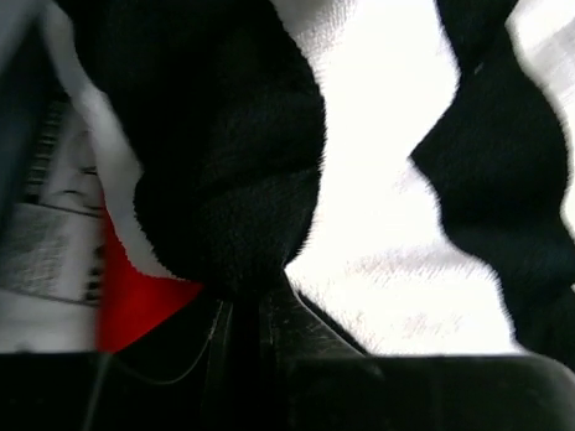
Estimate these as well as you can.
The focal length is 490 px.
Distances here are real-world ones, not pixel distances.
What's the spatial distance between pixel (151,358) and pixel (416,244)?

133mm.

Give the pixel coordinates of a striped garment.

(389,161)

